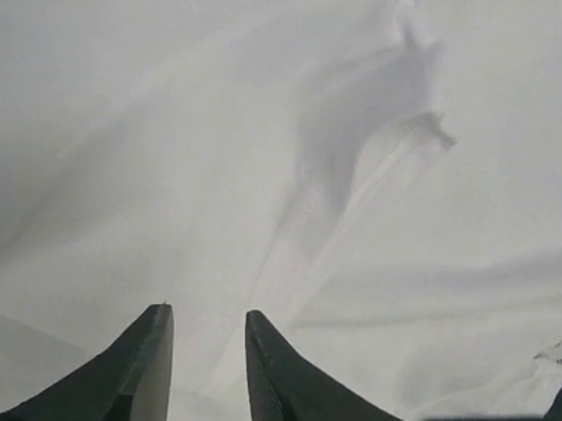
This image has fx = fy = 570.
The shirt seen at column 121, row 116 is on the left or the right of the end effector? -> Left
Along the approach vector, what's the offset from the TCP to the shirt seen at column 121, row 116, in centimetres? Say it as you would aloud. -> Six centimetres
